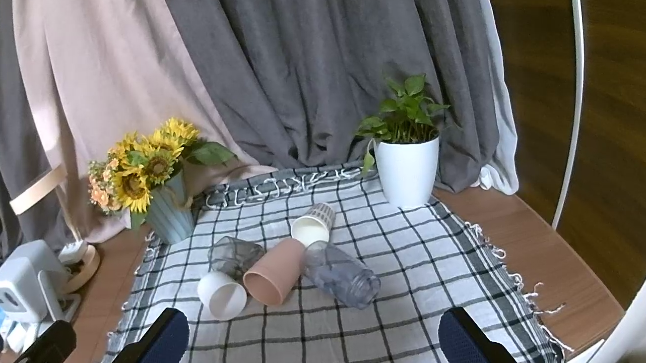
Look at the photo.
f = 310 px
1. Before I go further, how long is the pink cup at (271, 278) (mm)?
119
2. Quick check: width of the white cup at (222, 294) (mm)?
84
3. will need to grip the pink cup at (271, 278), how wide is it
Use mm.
67
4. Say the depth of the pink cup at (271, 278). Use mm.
446
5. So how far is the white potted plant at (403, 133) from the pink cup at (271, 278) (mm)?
387
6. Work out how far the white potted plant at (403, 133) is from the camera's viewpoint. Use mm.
586
